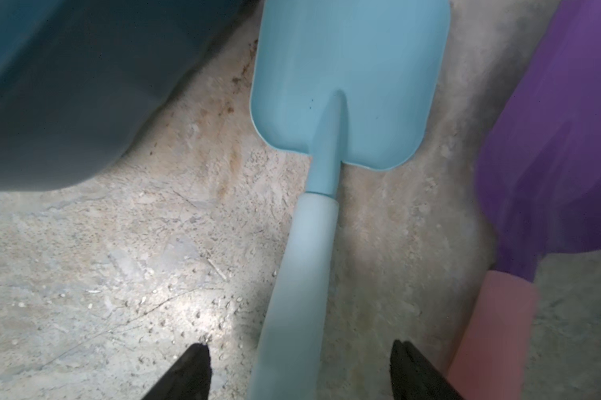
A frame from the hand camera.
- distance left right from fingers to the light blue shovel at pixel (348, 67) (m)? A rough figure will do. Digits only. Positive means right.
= 0.02
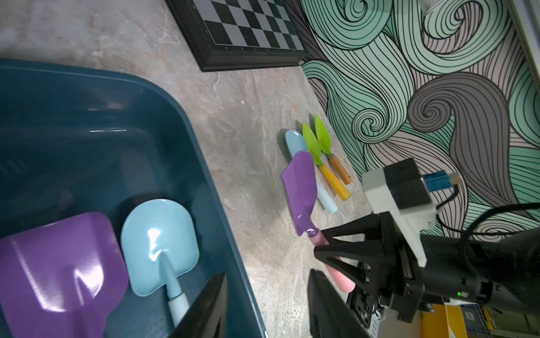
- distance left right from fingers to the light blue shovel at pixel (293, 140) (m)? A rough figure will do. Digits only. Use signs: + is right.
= 0.06
